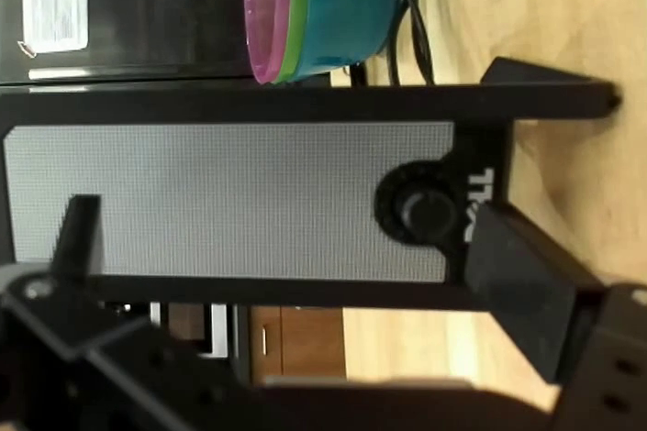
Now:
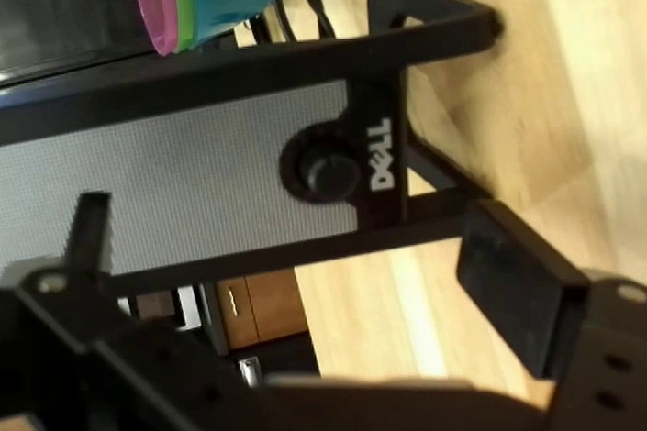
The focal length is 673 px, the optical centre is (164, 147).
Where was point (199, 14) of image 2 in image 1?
[305, 51]
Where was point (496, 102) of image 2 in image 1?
[586, 189]
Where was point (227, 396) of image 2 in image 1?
on the gripper
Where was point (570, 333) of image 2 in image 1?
on the gripper
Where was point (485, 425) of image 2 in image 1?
on the gripper
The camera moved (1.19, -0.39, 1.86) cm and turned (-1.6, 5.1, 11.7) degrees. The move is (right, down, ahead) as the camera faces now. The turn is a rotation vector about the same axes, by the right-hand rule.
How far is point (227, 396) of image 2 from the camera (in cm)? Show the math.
Same point in image 1: it moves with the camera, so can't triangulate
Depth: about 8.3 cm
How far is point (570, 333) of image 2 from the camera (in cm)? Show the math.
Same point in image 1: it moves with the camera, so can't triangulate
Depth: about 12.3 cm
